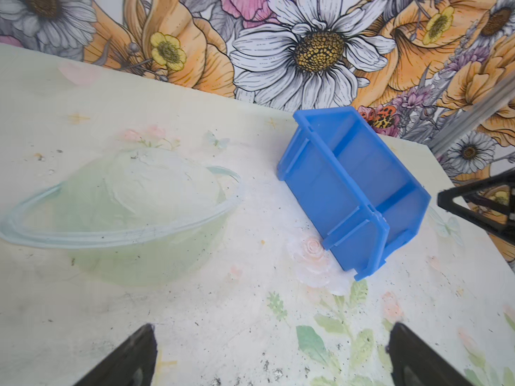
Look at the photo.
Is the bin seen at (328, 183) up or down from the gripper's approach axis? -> Down.
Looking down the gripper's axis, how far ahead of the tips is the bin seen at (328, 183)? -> 10.1 inches.
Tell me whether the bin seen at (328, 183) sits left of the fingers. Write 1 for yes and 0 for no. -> 0
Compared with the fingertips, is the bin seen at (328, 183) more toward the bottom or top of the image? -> Top.
